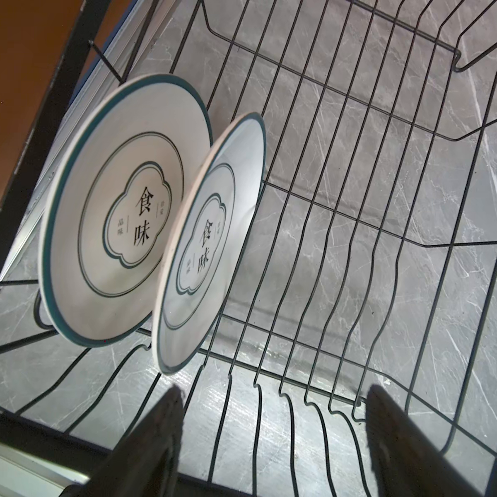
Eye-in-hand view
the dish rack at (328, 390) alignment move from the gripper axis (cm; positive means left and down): (-6.1, 18.5)
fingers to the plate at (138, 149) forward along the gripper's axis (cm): 12.8
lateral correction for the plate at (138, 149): left
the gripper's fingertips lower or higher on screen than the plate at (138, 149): lower
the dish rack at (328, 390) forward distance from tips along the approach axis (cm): 14.5
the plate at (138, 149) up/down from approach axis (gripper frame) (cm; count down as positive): -5.8
